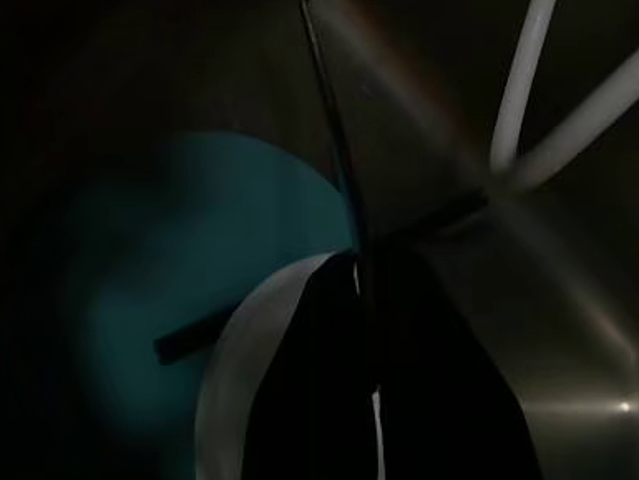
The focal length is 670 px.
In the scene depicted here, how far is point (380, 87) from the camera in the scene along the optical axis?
320 millimetres

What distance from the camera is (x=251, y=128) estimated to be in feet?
0.911

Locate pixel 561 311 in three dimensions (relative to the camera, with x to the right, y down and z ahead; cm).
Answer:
(13.7, 4.0, 38.9)

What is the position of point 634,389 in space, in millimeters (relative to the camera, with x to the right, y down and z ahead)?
(186, 87, 409)

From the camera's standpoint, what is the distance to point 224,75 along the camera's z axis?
27.3 centimetres

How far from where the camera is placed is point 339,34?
0.307m

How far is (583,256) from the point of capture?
386mm

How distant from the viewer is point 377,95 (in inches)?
12.58

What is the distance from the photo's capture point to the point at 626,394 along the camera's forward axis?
407 mm

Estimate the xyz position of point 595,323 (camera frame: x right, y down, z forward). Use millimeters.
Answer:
(160, 47, 399)

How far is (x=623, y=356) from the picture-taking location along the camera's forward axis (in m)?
0.407

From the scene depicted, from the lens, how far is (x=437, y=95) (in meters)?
0.328
